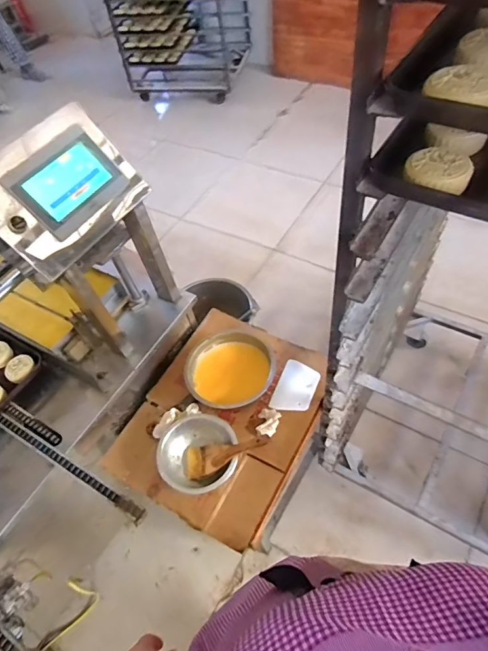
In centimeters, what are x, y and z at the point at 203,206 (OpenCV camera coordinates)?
(-25.9, -75.4, 272.7)

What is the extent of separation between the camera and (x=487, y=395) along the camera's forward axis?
161.3 cm

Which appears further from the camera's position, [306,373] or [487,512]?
[487,512]

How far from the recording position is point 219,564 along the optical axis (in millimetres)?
1377

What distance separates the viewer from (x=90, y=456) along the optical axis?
3.654ft

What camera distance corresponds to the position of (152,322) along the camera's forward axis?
1.210 metres

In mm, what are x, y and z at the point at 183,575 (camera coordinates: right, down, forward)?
(-197, 817, 1357)

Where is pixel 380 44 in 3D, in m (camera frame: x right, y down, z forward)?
(0.130, -0.266, 0.412)

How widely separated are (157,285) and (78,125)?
0.423 metres

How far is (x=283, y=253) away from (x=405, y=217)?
1340mm

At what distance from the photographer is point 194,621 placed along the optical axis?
130.3 centimetres

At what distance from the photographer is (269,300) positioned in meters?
2.050

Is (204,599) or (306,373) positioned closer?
(306,373)

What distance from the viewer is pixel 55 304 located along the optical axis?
1.120 metres

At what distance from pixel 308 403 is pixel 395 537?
64.1 centimetres

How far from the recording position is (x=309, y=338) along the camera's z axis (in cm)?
198.9

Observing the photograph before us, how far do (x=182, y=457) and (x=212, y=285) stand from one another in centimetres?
80.2

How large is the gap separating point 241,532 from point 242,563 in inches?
20.13

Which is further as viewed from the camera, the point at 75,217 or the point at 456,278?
the point at 456,278

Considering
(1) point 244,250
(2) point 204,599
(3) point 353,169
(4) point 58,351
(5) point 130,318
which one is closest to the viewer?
(3) point 353,169

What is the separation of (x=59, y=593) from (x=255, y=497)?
85.0cm

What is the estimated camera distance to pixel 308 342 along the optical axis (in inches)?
78.49

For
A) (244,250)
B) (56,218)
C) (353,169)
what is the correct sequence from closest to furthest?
1. (353,169)
2. (56,218)
3. (244,250)
